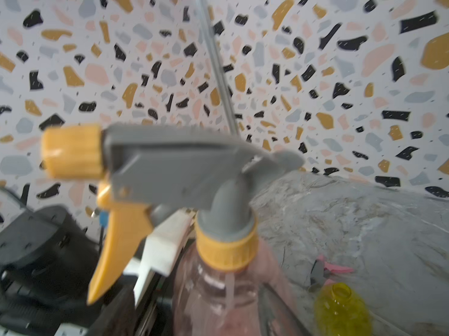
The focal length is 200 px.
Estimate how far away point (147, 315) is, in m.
0.15
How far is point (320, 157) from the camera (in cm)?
71.0
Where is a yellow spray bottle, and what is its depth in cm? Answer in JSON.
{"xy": [342, 316], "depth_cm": 32.9}
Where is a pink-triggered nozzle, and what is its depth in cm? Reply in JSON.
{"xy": [331, 269], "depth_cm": 46.3}
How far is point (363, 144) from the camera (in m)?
0.59
